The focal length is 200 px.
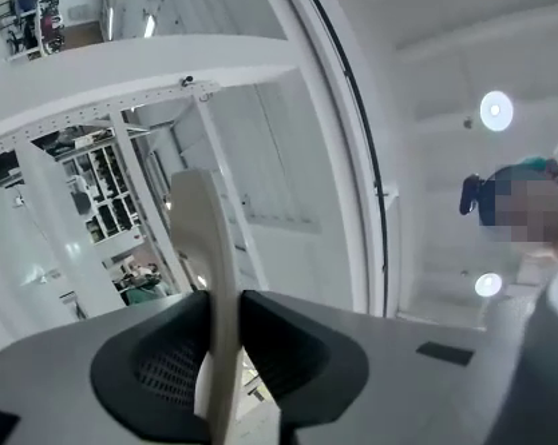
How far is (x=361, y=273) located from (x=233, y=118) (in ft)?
7.238

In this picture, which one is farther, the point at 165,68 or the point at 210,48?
the point at 210,48

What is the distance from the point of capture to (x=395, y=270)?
4129mm

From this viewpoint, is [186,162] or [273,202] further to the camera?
[273,202]

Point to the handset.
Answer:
[200, 242]

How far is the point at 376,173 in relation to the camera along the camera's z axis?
253.7 centimetres

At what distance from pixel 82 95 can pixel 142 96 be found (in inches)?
10.71

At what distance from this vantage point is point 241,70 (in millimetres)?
895

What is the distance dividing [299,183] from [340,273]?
0.954 metres

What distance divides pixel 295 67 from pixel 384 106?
2600 mm

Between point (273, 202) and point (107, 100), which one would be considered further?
point (273, 202)

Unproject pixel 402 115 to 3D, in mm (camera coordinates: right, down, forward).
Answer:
(2090, -1631, 2942)

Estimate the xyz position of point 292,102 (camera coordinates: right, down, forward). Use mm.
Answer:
(136, -879, 1364)

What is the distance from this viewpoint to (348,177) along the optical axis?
5.388ft

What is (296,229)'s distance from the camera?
2.207 metres

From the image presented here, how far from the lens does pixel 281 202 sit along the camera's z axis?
2.405 m

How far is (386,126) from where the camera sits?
3.169 m

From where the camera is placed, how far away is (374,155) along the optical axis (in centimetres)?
246.2
